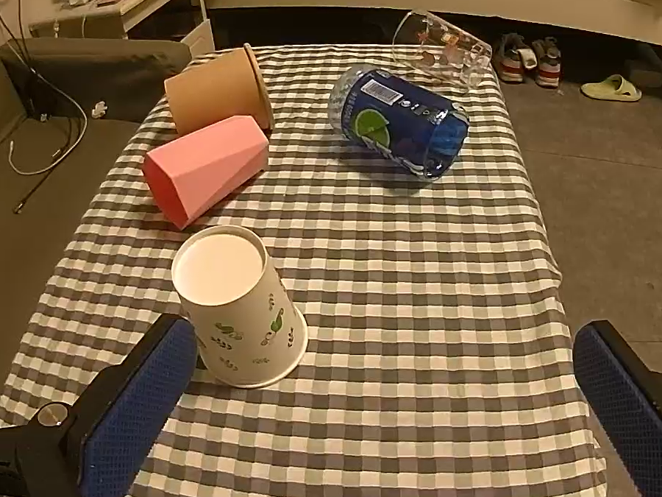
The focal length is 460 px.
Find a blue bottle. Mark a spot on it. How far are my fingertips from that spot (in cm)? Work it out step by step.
Where the fingertips would meet: pixel (390, 314), depth ≈ 12.9 cm
Blue bottle: pixel (402, 129), depth ≈ 35.8 cm
Ahead = object depth - fingertip depth = 35.8 - 12.9 = 22.9 cm
Right of the fingertips ≈ 1.2 cm
Down from the fingertips ≈ -8.3 cm
Straight-line distance = √(ahead² + right² + down²) = √(22.9² + 1.2² + (-8.3)²) = 24.4 cm
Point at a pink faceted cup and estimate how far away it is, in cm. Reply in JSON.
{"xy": [207, 170], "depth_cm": 32.5}
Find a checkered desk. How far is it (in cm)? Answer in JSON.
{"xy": [388, 431], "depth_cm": 23.1}
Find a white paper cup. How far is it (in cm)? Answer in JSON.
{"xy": [240, 321], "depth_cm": 21.4}
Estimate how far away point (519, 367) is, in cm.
25.9
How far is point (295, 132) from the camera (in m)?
0.436
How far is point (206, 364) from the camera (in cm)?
24.9
